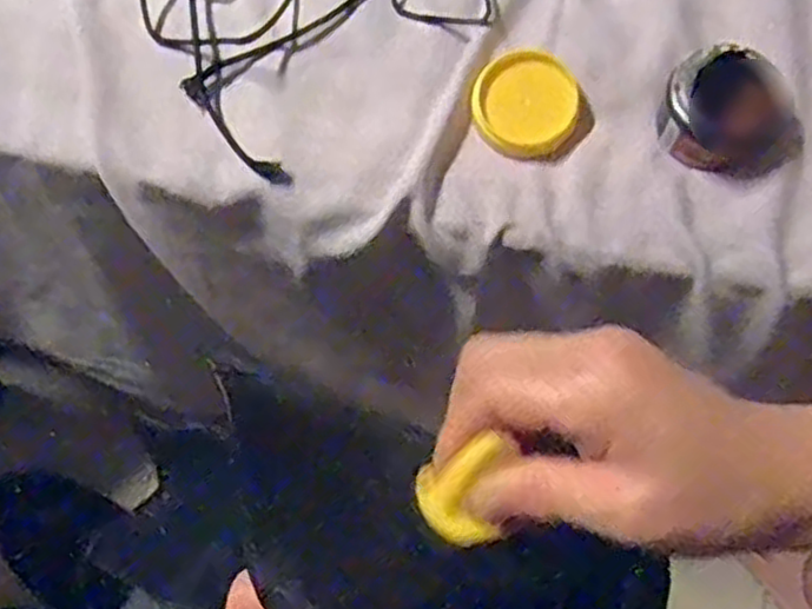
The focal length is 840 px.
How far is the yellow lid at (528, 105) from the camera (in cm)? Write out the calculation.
Opposite edges: (469, 105), (586, 105)
Real size ≈ 6.2 cm
Size in the image = 586 − 469 = 117 px
Depth = focal length × real size / size in the image = 840 × 6.2 / 117 = 44.5 cm
